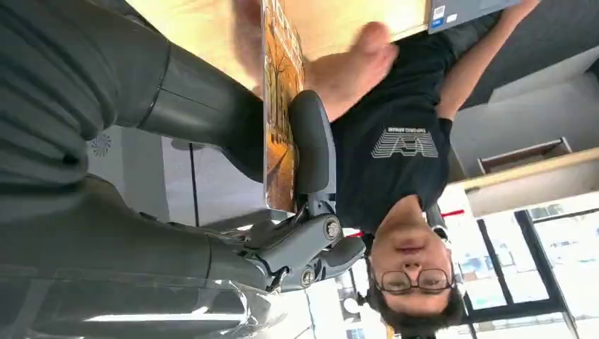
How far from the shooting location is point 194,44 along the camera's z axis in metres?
0.458

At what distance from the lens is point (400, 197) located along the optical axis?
2.244 ft

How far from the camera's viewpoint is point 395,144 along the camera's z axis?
70.2 centimetres

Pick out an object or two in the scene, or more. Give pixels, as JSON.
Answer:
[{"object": "card", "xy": [279, 114]}]

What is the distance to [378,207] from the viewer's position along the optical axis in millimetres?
694

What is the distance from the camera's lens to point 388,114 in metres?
0.721

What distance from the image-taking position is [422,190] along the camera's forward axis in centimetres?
69.1

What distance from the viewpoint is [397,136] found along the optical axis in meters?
0.707
